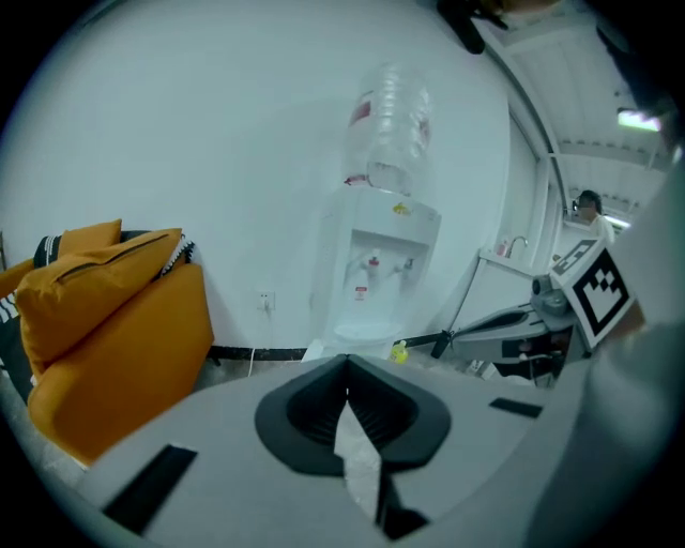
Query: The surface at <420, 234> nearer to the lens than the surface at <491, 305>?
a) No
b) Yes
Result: b
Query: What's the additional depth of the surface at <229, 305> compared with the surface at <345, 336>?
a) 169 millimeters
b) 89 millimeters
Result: a
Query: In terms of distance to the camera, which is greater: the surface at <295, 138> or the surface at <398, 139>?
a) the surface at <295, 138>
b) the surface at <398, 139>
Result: a
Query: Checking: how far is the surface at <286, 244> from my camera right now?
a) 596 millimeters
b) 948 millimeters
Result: a
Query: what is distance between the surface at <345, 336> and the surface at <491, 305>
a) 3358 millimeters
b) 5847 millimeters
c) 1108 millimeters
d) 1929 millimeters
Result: c
